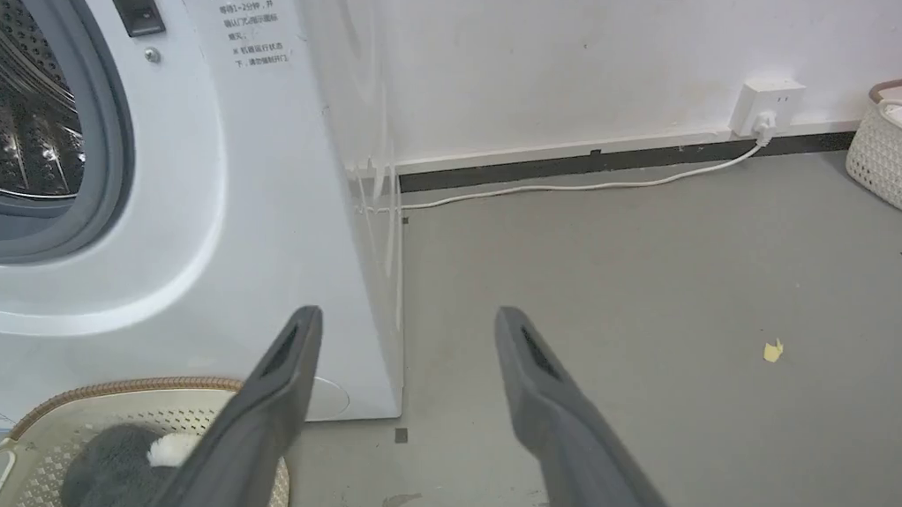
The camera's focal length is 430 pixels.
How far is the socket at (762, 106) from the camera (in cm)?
79.2
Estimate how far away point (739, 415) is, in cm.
51.3
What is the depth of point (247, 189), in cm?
29.7
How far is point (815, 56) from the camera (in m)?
0.71
